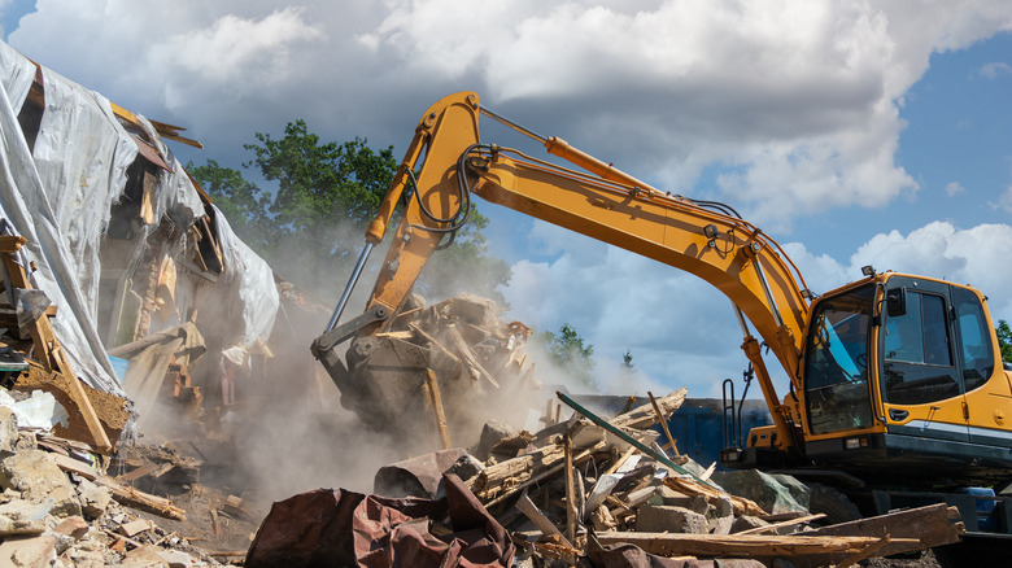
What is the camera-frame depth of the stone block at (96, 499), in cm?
488.7
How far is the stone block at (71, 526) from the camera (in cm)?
427.3
